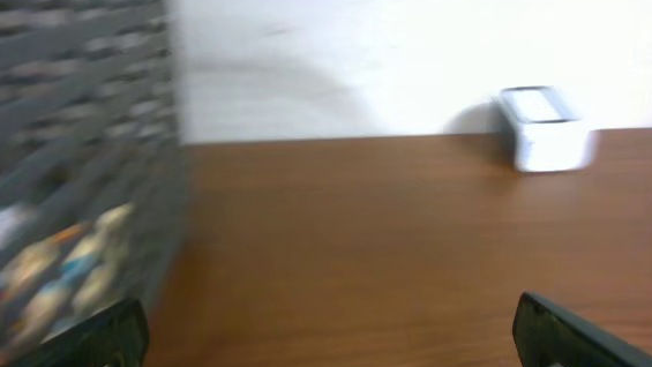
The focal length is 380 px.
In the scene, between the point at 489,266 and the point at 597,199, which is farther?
the point at 597,199

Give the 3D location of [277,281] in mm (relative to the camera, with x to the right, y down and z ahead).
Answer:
(-44, 89, 343)

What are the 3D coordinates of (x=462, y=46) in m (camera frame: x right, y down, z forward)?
(0.209, -0.210, 0.568)

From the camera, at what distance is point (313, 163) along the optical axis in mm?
545

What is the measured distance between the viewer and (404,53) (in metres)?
0.573

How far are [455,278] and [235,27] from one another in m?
0.454

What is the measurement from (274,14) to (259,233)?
12.91 inches

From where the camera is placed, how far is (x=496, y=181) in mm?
487

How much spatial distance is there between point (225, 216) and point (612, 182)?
1.625 ft

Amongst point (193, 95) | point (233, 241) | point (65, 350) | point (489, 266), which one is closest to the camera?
point (65, 350)

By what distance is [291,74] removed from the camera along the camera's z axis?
585 mm

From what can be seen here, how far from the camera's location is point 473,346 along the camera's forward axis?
27.8 centimetres

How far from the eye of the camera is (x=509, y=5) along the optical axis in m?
0.539

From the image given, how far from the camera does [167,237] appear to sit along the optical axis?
0.343 metres

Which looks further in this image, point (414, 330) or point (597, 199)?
point (597, 199)

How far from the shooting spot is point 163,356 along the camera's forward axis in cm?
27.9

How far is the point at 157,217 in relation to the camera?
0.312 metres

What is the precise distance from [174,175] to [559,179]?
0.472 meters

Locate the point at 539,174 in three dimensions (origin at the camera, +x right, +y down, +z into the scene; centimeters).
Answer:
(29.1, -1.2, 50.3)

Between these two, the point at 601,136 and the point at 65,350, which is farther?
the point at 601,136

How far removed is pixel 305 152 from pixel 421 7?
27.3 centimetres

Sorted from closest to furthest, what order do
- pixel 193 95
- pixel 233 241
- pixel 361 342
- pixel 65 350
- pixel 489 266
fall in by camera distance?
pixel 65 350 → pixel 361 342 → pixel 489 266 → pixel 233 241 → pixel 193 95

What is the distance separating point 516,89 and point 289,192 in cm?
37.1
